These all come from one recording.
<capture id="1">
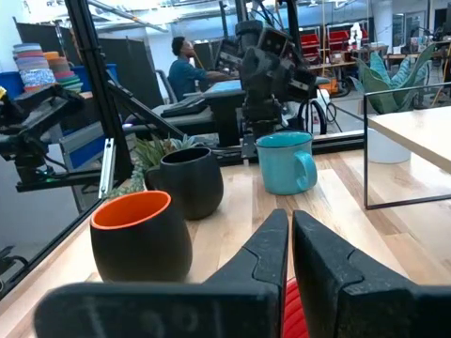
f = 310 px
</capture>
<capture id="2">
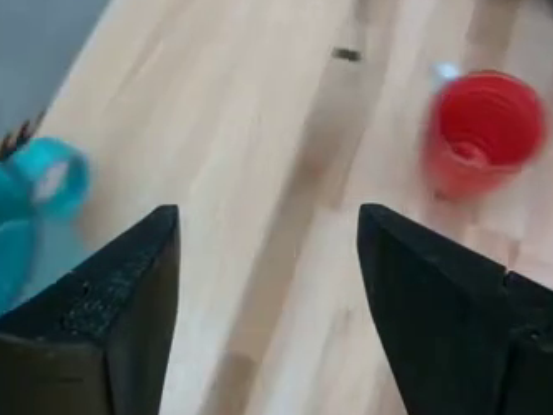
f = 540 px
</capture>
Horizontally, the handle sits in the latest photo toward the left.
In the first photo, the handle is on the right.
